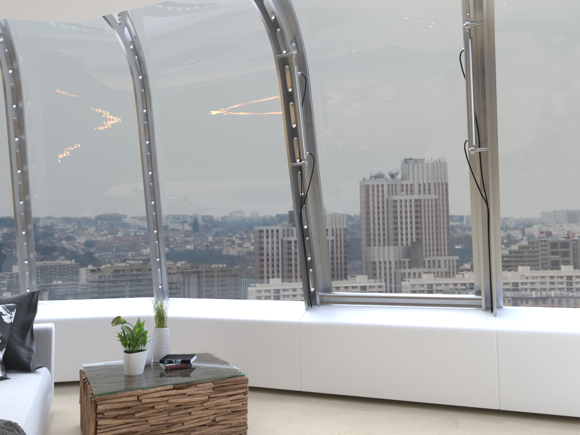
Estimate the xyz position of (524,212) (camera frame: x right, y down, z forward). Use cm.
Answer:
(183, -4, 393)

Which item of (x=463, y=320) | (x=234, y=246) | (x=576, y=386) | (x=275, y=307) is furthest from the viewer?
(x=234, y=246)

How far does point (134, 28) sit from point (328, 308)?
2969mm

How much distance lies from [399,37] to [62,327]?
390cm

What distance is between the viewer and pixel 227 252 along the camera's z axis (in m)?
4.95

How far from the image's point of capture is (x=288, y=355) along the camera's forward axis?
14.0 feet

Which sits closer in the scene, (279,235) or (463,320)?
(463,320)

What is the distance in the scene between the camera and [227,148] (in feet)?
15.4

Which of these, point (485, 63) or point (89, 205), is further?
point (89, 205)

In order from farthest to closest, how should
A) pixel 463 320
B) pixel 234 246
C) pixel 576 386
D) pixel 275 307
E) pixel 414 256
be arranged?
pixel 234 246 → pixel 275 307 → pixel 414 256 → pixel 463 320 → pixel 576 386

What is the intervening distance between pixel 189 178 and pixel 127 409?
2445mm

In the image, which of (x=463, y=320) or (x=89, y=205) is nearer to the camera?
(x=463, y=320)

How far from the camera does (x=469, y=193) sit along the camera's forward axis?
4.04 meters

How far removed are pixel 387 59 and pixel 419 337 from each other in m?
2.20

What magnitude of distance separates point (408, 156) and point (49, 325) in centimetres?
313

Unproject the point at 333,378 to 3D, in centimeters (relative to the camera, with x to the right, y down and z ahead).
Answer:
(36, 132, 411)

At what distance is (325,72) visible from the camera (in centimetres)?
420

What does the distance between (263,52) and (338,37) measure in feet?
2.18

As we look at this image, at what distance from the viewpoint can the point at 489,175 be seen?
3.65 meters

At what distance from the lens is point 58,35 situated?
4377 millimetres

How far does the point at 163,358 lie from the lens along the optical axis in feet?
11.7

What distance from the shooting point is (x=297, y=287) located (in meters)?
4.77

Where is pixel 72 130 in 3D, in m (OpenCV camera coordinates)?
(-2.07, -0.83, 4.80)
